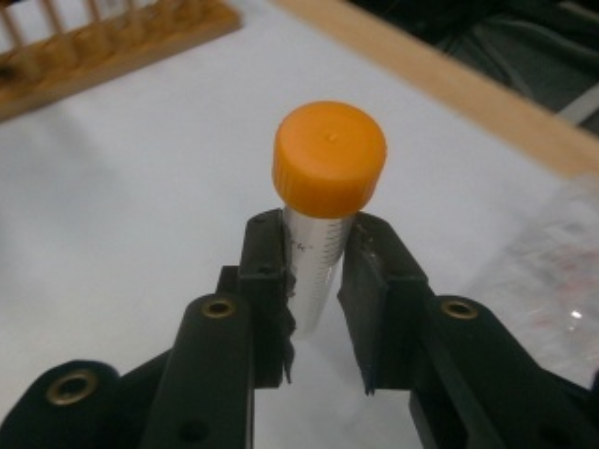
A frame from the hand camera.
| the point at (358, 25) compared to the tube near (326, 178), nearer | the tube near (326, 178) |
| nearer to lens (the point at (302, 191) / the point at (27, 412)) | the point at (27, 412) |
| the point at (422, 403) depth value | 2.9 inches |
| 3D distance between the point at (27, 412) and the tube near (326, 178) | 2.2 inches |
